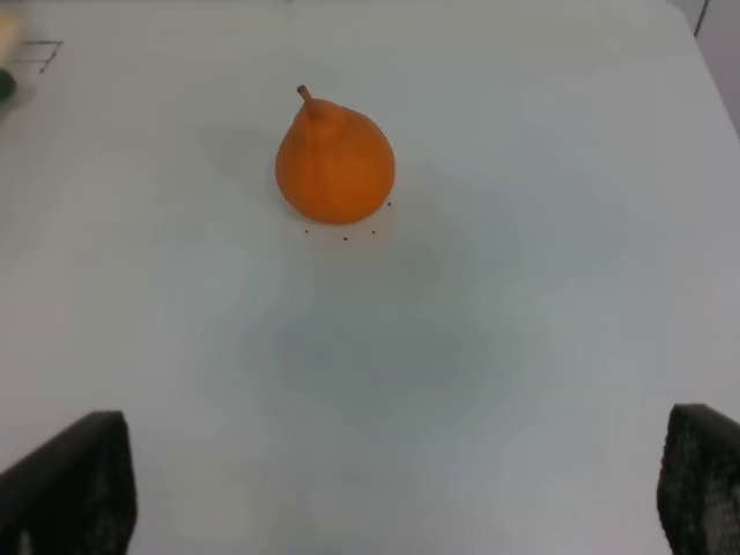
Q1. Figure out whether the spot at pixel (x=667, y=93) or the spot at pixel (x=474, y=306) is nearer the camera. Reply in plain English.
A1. That's the spot at pixel (x=474, y=306).

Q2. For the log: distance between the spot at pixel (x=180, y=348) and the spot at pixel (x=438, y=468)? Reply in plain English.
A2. Somewhere around 17.7 cm.

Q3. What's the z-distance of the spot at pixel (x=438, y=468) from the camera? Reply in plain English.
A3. About 38.2 cm.

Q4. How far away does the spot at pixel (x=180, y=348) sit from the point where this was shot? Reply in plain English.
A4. 44.0 cm.

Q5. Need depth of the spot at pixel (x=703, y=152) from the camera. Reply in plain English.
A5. Around 53.6 cm.

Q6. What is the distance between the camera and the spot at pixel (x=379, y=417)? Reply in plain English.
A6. Estimated at 40.3 cm.

